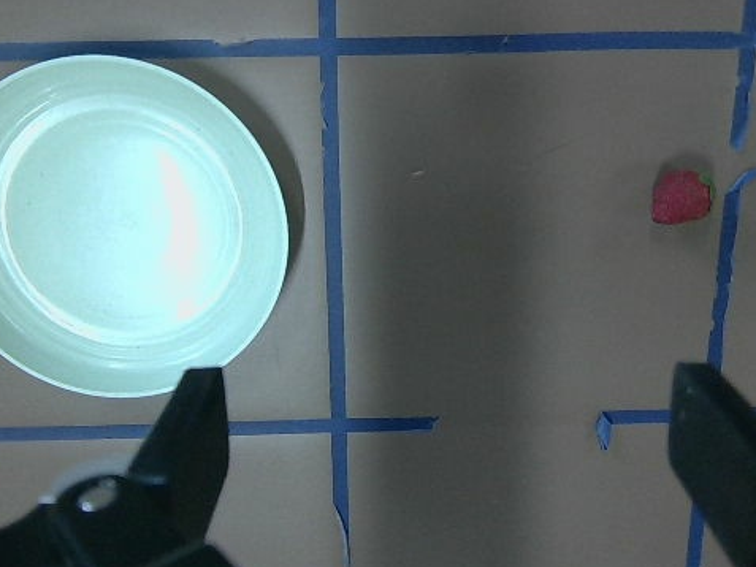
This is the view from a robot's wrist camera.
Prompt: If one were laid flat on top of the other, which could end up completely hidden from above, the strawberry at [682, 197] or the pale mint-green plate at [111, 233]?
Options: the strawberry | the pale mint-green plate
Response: the strawberry

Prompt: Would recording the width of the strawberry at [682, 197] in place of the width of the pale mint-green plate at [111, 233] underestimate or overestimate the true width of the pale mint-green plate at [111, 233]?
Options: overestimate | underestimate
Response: underestimate

